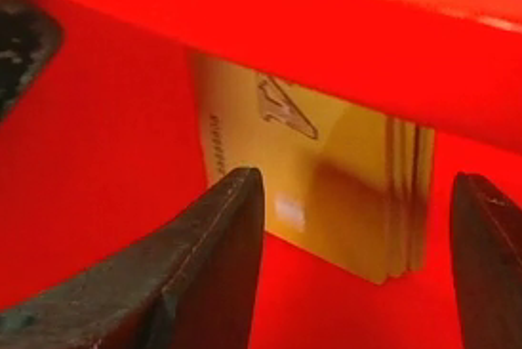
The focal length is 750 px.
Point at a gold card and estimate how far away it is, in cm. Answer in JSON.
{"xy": [345, 166], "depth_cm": 15.7}
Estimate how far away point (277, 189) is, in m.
0.17
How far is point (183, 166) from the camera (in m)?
0.17
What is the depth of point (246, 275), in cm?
13.0
